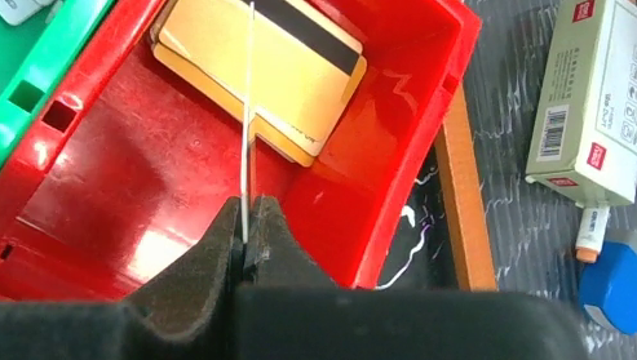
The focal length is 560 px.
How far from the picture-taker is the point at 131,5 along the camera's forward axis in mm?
154

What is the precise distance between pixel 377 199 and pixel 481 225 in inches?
4.48

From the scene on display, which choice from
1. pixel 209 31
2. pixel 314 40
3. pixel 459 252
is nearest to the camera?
pixel 209 31

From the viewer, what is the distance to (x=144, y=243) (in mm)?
230

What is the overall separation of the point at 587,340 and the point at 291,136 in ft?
0.810

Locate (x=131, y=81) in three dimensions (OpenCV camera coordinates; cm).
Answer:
(-7.8, -4.1, 22.6)

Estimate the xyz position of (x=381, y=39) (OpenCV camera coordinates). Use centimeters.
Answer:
(2.8, -6.4, 25.1)

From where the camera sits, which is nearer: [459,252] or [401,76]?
[401,76]

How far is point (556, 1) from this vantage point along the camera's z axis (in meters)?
0.355

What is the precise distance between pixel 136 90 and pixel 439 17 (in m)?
0.128

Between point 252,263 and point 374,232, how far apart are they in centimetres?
10.7

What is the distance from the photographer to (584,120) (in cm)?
30.0

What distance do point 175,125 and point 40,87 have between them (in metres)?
0.095

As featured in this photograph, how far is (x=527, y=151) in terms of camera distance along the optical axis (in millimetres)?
347

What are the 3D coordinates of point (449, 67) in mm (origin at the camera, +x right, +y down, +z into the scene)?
(50, -44, 218)

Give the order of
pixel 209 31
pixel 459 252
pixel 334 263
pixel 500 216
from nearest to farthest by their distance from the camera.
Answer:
pixel 334 263 → pixel 209 31 → pixel 459 252 → pixel 500 216

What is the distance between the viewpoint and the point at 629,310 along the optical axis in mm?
340

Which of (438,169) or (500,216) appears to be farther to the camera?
(500,216)

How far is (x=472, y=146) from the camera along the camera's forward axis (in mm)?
297

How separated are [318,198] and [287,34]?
0.073 metres

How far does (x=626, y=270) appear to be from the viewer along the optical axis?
0.339 metres

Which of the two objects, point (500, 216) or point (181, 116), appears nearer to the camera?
point (181, 116)

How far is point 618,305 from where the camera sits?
337 mm
